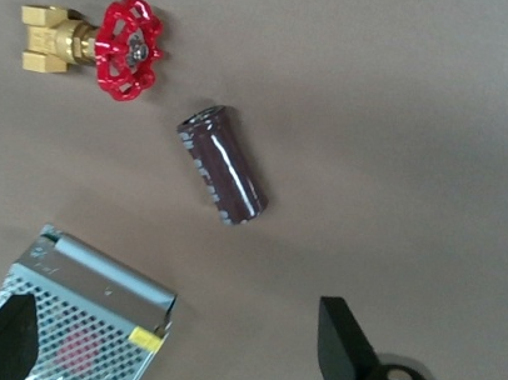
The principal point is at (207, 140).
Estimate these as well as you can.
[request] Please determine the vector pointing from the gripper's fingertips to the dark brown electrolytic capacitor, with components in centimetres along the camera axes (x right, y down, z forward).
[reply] 1.8, -5.0, 10.0
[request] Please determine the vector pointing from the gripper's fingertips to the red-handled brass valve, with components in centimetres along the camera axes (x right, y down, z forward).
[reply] -3.5, -10.4, 6.1
